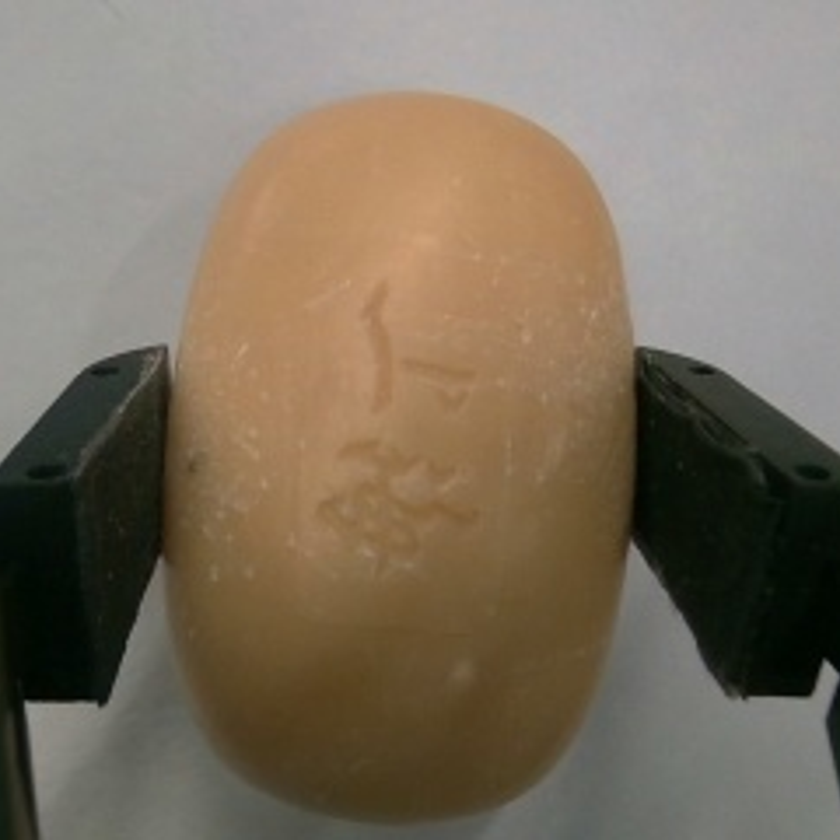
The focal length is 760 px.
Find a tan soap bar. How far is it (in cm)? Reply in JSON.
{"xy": [400, 446], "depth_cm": 8.2}
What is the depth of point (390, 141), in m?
0.095
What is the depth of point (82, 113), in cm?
13.2
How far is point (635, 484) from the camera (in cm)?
9.9
